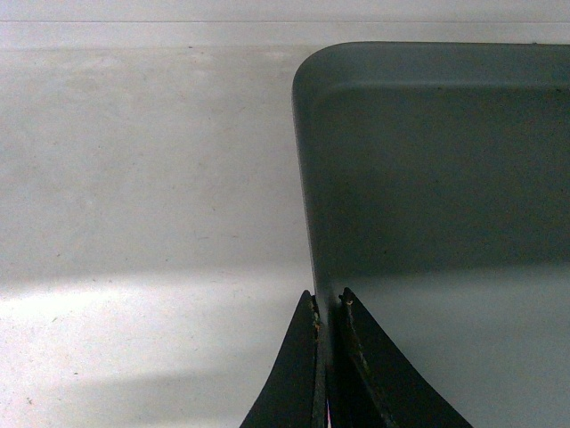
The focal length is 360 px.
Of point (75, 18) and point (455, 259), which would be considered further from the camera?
point (75, 18)

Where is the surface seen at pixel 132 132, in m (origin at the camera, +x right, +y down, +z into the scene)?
(-0.105, -0.059, 0.237)

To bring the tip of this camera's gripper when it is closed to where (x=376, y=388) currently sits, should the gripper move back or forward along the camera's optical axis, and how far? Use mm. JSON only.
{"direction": "back", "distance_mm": 34}

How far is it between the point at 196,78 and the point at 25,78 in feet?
0.434

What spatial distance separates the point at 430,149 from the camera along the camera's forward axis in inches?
5.56

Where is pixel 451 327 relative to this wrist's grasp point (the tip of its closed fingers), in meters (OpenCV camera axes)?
(0.038, 0.009, 0.004)

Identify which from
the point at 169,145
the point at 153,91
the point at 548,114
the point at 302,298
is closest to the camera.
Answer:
the point at 302,298

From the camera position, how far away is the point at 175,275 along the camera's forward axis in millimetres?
180

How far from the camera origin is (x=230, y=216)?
196 mm

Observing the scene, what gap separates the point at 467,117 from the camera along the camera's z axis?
0.500ft

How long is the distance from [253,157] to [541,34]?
294mm

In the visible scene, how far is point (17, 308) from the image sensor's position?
16.8cm

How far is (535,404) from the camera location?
9.6cm

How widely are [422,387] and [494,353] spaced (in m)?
0.051

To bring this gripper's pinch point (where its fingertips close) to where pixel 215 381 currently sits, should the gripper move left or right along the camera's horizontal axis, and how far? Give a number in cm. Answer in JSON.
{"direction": "left", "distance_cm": 4.1}

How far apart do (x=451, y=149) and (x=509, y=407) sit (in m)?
0.092

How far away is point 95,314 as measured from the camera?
0.169 m

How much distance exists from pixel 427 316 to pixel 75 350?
14.9cm

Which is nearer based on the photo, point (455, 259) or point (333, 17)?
point (455, 259)

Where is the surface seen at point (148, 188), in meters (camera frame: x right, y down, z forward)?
(-0.085, -0.019, 0.213)

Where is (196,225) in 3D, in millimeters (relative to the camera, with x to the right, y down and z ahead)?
(-52, 2, 196)

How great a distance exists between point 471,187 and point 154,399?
0.152 metres

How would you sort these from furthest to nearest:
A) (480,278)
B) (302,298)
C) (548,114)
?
(548,114) > (480,278) > (302,298)

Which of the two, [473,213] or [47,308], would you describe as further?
[47,308]

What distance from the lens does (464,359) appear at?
0.327 ft

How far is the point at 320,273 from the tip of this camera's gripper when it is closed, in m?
0.016

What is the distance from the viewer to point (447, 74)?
0.513ft
